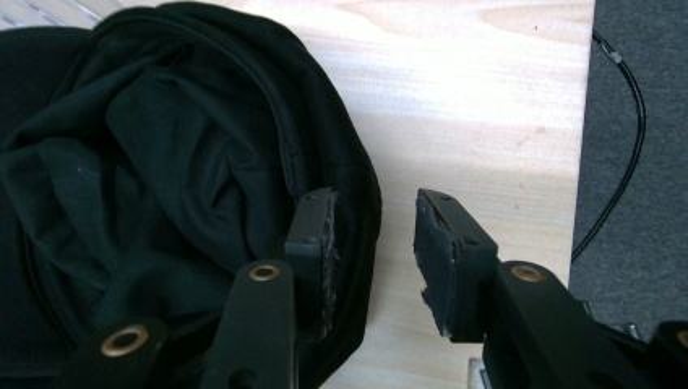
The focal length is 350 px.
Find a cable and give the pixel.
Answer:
(641, 125)

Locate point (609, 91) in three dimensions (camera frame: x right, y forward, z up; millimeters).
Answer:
(534, 703, 207)

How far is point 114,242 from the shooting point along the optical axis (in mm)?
186

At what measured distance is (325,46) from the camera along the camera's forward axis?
0.729 feet

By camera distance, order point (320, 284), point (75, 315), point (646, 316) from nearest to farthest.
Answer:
point (320, 284) → point (75, 315) → point (646, 316)

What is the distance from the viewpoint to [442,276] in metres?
0.081

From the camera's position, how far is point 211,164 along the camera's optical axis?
16.8cm

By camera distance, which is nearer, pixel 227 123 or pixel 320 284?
pixel 320 284

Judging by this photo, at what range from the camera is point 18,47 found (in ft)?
0.623

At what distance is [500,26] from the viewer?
0.198 m

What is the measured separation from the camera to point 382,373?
19.1 centimetres

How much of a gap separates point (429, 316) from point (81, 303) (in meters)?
0.192

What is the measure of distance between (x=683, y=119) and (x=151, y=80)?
89.5cm

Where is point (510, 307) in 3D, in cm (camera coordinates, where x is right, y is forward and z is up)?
(3.0, 6.2, -2.0)

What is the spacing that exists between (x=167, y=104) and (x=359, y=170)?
104 millimetres

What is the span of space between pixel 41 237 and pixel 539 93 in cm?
27.8

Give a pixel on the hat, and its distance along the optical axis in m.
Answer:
[164, 180], 0.178 m

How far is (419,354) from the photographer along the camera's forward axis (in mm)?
188

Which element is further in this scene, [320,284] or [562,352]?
[320,284]
